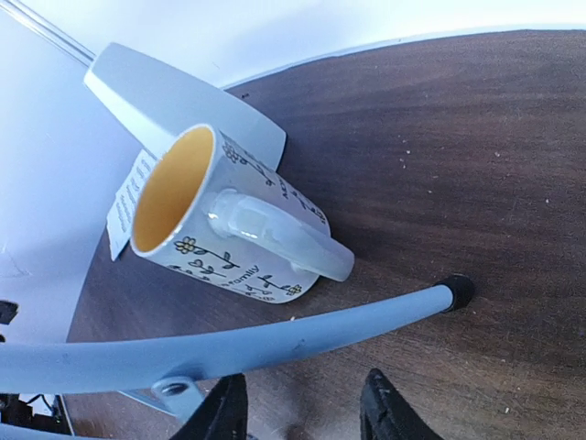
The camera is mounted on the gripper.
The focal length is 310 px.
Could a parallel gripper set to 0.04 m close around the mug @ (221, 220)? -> No
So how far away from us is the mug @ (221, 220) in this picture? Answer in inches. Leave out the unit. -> 5.6
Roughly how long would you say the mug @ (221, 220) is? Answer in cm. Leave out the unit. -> 13.7
